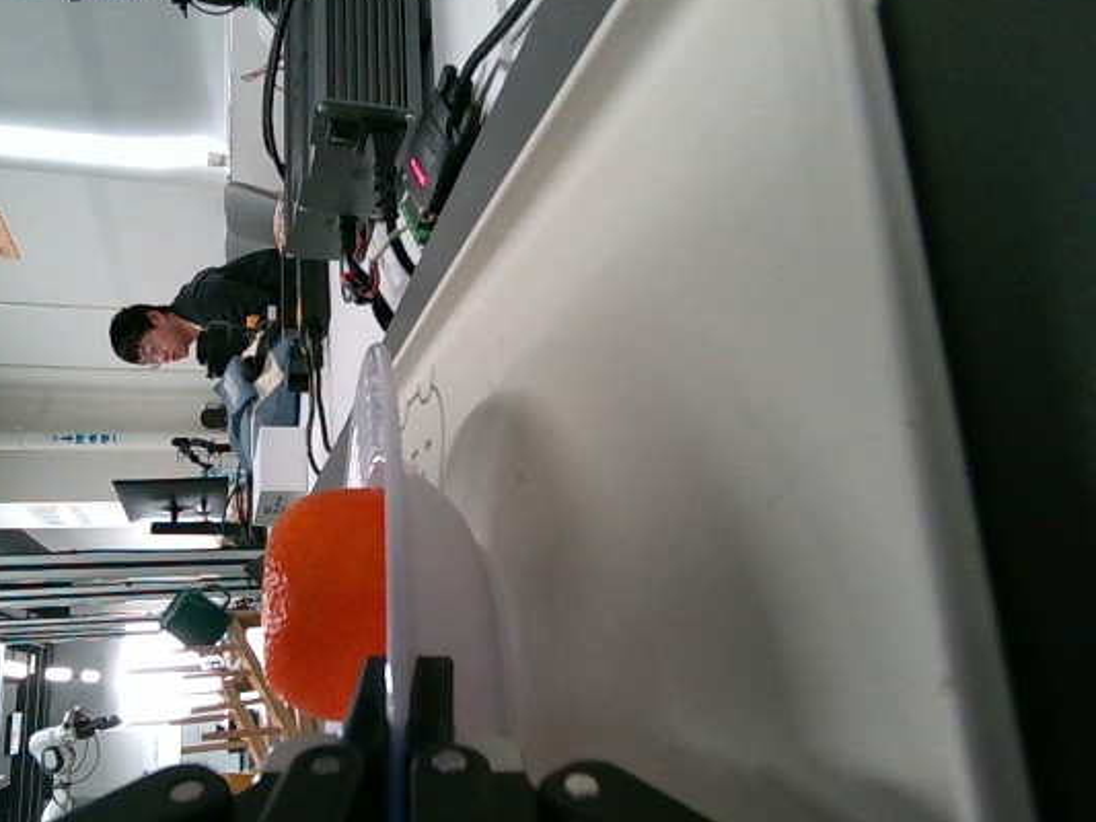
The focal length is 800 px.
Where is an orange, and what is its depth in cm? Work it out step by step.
Position in the image: (325, 574)
Edges: (323, 492), (323, 718)
Size in pixels = 718 - 492 = 226 px
Real size: about 5.8 cm
Depth = focal length * real size / size in pixels = 800 * 5.8 / 226 = 20.5 cm
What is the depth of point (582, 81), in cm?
18.7
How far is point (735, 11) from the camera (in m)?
0.143
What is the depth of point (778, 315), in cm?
13.1
